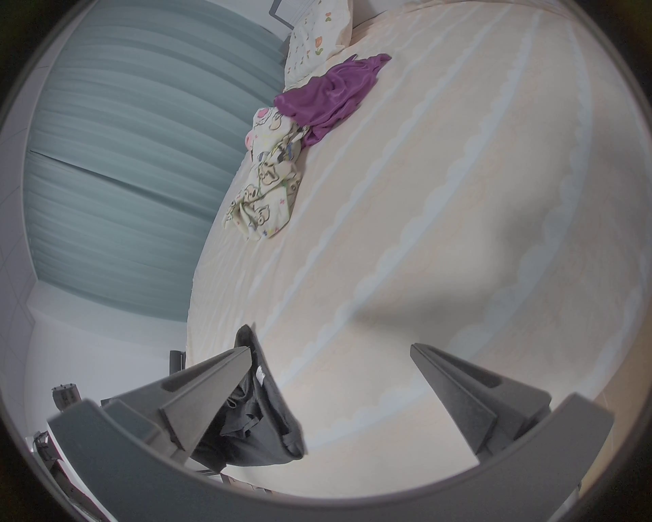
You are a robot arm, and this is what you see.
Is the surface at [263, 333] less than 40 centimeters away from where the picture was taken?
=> yes
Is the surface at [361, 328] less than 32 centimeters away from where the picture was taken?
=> yes
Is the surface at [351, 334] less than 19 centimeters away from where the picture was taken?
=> yes
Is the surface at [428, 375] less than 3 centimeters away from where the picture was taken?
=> no
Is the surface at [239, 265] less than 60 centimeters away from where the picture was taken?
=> yes
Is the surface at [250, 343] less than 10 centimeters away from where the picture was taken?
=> no
